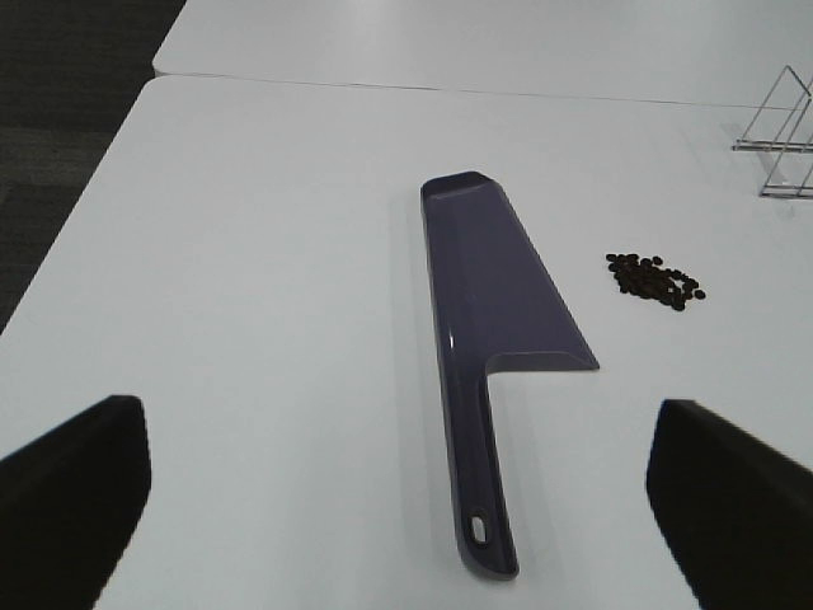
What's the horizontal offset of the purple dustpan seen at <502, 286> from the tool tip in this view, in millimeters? right by 79 mm
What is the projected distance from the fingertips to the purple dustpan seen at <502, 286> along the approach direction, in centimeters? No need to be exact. approximately 34 cm
